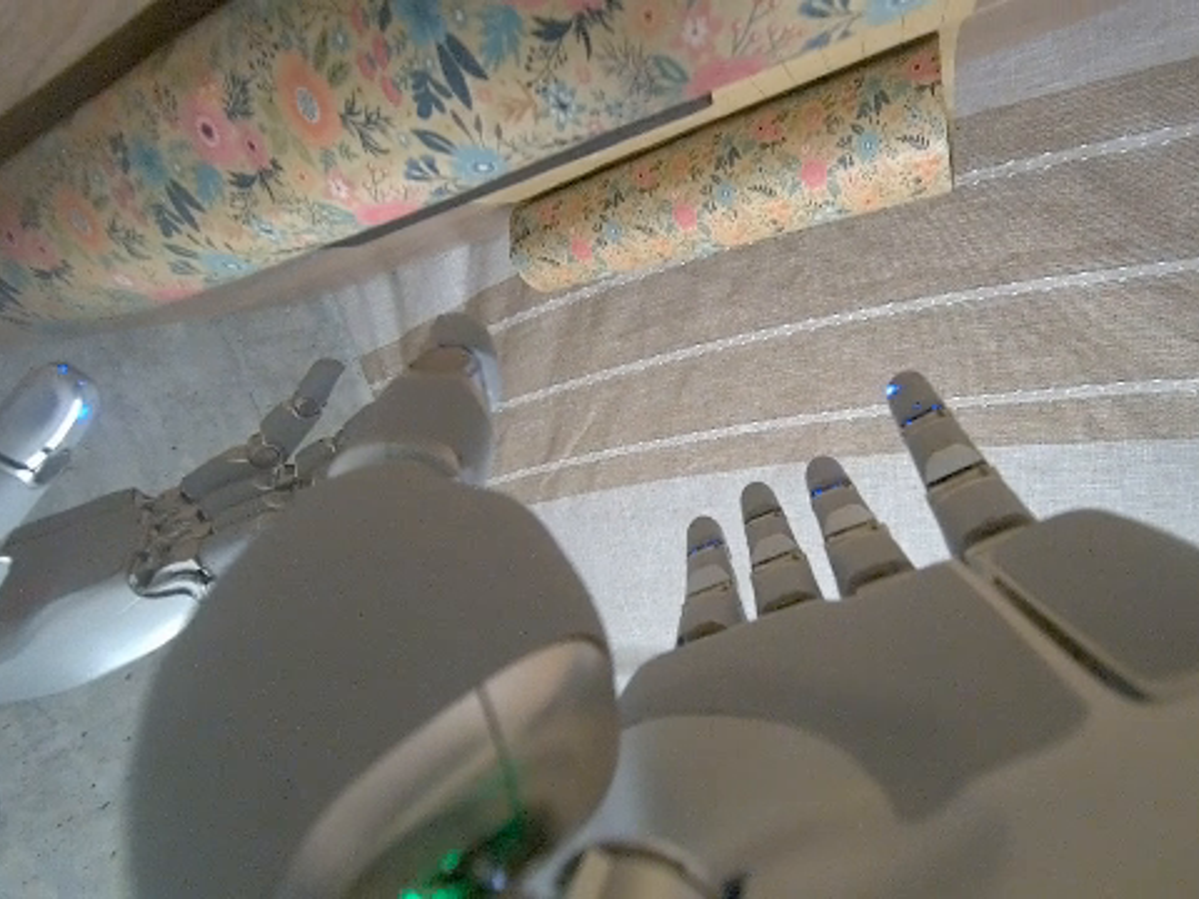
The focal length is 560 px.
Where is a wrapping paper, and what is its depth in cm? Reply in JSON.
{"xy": [833, 153], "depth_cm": 44.9}
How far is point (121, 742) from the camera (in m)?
0.735
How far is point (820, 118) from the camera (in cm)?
44.3
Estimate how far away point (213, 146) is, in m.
0.180
